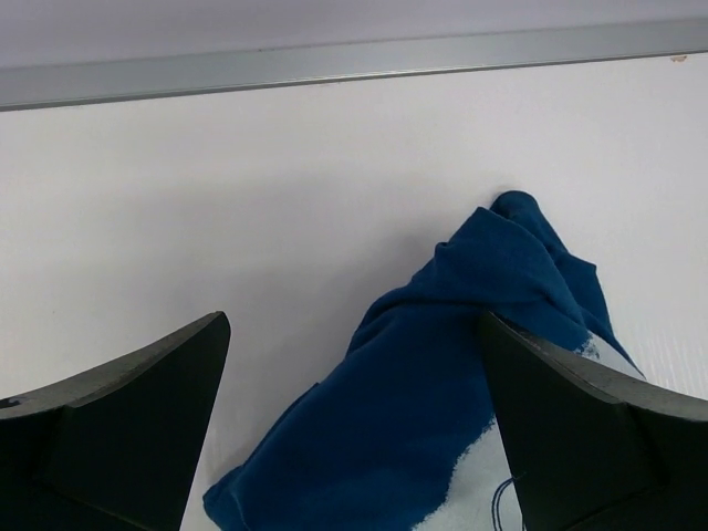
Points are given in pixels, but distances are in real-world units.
how far apart the point at 363,396 and the point at 267,360
=> 8.0 cm
how far apart the point at 349,450 and the point at 553,197
=> 17.4 cm
how far apart the point at 540,455 and the point at 569,224
=> 16.9 cm
How far away does the point at 553,197 sit from the point where this was shot?
=> 23.7 cm
farther from camera: the point at 569,224 or the point at 349,450?
=> the point at 569,224
Out of the point at 363,396 and the point at 267,360, which one is the farther away?
=> the point at 267,360
Which one is farther, camera-wise: the point at 540,455 or the point at 467,430?
=> the point at 467,430
